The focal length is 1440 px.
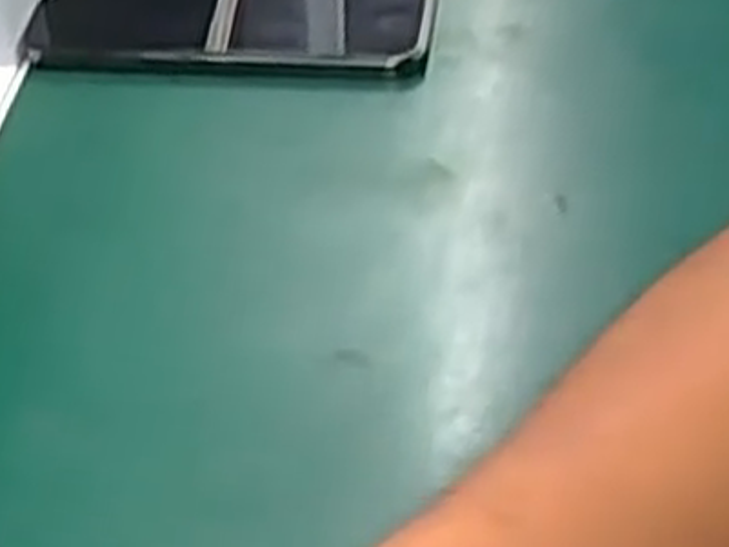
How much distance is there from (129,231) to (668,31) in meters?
0.21

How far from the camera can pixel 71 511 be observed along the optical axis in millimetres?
405

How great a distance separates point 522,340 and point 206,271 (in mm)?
103

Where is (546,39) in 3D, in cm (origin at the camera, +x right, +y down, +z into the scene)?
(6.7, -8.7, 54.7)

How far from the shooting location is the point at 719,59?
1.747 ft

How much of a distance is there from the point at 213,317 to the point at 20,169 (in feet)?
0.34

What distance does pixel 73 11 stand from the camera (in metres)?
0.56

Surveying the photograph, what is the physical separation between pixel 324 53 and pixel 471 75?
0.179 feet

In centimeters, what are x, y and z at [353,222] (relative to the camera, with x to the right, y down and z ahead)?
(-0.4, -1.7, 48.5)

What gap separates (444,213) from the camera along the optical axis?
48.4cm

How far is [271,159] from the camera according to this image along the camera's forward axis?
1.674 feet

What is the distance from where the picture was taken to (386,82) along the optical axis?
0.53m

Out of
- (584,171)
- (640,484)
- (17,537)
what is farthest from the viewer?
(584,171)

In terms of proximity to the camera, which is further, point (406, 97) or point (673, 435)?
point (406, 97)

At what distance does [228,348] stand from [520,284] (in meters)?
0.10

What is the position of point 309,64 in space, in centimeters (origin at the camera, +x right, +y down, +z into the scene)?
(-2.0, -7.8, 53.8)

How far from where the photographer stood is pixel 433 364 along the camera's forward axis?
1.453 ft

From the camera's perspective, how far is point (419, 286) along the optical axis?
1.528 ft

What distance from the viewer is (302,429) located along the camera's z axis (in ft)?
1.40

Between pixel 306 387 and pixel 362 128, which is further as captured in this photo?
pixel 362 128

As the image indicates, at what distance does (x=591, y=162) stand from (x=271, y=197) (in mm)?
108

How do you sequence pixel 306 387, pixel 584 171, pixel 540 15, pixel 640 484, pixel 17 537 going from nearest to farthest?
pixel 640 484, pixel 17 537, pixel 306 387, pixel 584 171, pixel 540 15

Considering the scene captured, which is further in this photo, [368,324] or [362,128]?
[362,128]
